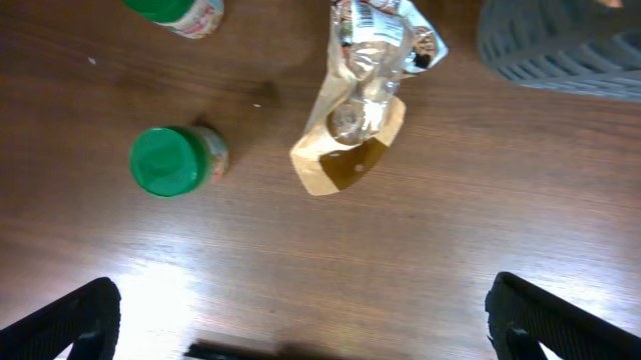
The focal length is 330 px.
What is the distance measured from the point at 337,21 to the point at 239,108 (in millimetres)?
148

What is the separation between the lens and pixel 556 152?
33.5cm

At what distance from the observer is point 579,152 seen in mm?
333

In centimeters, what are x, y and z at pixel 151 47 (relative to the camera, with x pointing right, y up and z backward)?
(-19.0, 15.0, -36.1)

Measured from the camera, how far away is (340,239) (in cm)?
37.6

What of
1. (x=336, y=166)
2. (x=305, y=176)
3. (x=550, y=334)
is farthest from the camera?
(x=336, y=166)

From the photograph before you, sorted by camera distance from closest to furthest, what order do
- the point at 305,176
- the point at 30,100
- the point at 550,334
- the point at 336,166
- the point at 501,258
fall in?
the point at 550,334 < the point at 305,176 < the point at 336,166 < the point at 501,258 < the point at 30,100

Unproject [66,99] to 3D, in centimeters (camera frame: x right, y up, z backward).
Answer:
(-30.4, 9.7, -38.3)

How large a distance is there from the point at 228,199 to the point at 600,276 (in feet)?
1.387

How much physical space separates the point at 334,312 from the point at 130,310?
268 millimetres

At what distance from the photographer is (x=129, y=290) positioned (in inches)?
16.47

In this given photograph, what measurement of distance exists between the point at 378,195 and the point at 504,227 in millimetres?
142

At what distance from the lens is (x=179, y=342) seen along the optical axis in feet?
1.390

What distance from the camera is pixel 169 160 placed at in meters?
0.294

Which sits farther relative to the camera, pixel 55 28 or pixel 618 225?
pixel 55 28

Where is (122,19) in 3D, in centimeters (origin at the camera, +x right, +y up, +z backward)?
(-22.2, 18.1, -36.0)

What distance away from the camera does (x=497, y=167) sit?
34.4 cm

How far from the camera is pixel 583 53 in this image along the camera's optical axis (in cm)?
15.8

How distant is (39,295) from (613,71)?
62.8 cm

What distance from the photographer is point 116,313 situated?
0.092m

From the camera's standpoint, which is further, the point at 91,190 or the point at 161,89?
the point at 91,190

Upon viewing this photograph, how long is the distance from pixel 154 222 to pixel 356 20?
1.066ft

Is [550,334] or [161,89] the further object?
[161,89]
